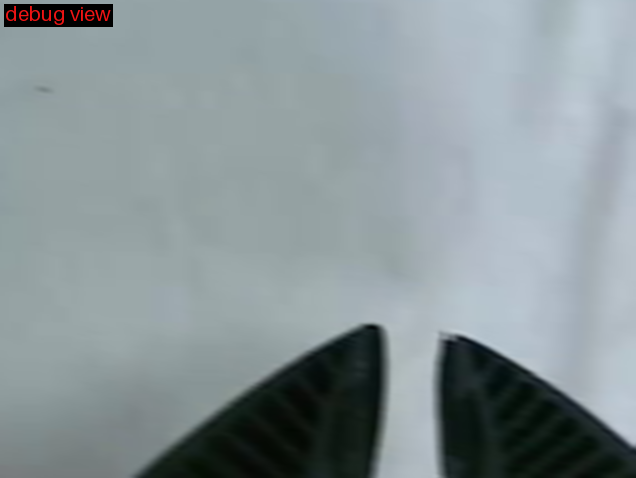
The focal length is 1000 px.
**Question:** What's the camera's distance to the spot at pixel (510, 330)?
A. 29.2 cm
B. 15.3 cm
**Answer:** B

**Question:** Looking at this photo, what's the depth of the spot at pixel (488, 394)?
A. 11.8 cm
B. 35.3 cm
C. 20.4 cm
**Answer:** A

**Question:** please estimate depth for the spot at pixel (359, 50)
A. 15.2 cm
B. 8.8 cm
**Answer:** A

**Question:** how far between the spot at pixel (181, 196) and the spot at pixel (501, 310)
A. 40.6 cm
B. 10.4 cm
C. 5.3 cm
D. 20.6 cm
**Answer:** C

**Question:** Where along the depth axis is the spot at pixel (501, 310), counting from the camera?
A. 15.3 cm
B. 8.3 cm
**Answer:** A

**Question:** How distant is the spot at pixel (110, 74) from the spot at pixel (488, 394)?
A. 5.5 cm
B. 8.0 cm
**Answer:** B

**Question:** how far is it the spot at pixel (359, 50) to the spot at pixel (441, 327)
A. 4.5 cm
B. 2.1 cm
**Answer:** A

